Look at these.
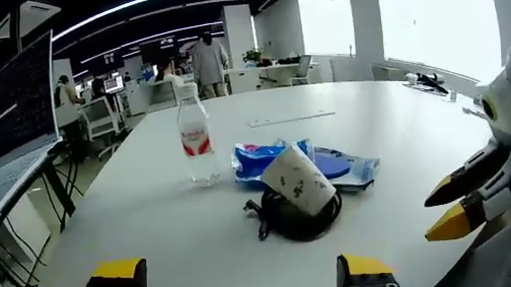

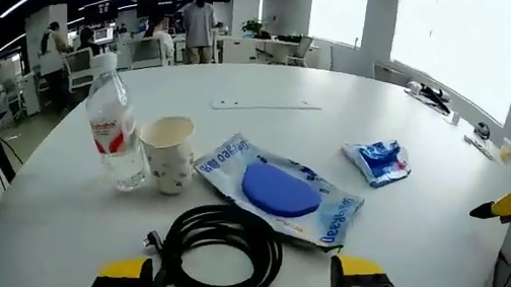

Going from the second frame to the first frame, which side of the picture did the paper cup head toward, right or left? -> right
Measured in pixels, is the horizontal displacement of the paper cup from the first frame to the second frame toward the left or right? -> left
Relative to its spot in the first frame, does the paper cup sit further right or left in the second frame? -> left
